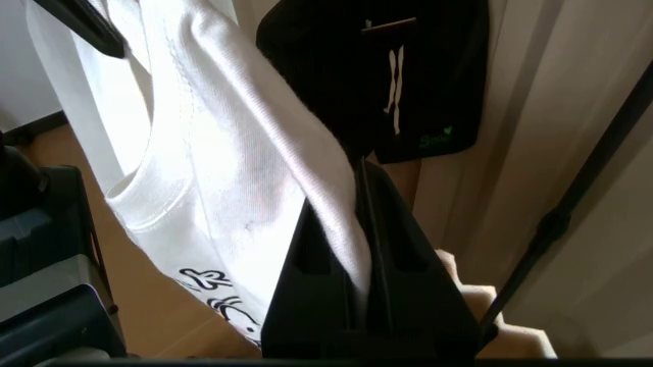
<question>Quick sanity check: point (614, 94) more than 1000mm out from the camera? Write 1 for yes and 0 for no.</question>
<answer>0</answer>
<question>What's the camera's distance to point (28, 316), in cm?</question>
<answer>About 35.6cm.</answer>
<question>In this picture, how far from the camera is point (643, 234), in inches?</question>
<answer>About 24.5in.</answer>
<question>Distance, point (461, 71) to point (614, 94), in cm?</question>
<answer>About 26.4cm.</answer>
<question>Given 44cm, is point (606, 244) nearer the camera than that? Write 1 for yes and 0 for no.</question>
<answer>0</answer>
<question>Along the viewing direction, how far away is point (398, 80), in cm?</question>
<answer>About 70.1cm.</answer>
